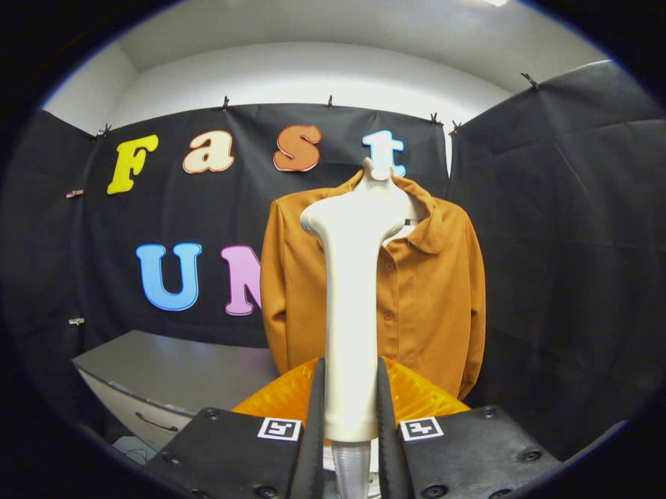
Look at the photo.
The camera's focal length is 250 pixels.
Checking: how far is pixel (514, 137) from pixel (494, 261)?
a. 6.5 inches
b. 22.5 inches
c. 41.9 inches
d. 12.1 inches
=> b
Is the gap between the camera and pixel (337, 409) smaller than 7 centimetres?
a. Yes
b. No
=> b
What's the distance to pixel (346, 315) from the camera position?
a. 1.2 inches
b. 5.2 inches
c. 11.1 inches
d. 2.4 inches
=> b
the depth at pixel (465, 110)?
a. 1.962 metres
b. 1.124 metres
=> b
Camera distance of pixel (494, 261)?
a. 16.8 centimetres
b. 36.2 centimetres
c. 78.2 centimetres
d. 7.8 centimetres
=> c
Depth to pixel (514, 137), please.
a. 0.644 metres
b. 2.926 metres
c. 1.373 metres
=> a
